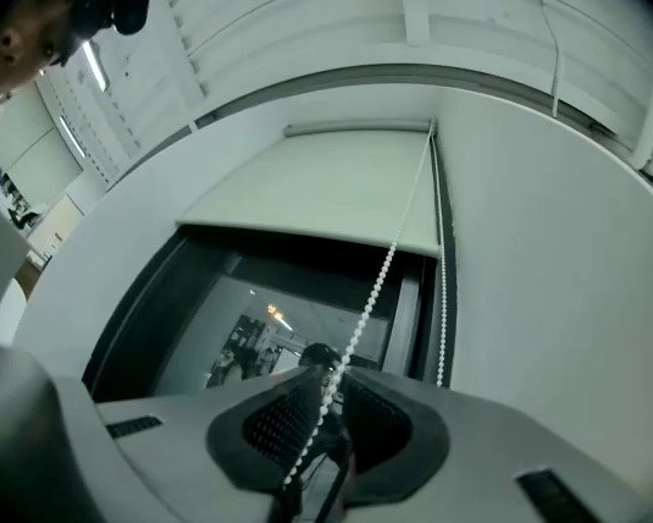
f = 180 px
Q1. Quick check: how far is the blind located at [330, 183] from pixel [444, 120]? Tell me briefly.
A1. 43.0 cm

Q2. Are the camera and the blind located at [330, 183] less than 100 cm apart? Answer yes or no.
A2. yes

Q3. Camera distance of pixel [411, 137]? Tell me briefly.
A3. I'd say 59.4 cm.

Q4. Tell me the distance between the camera and pixel [319, 131]. Tell me briefly.
A4. 75.4 cm, roughly.

Q5. Compute the depth of pixel [479, 241] in camera coordinates. Tell me briefly.
A5. 19.3 cm or so.

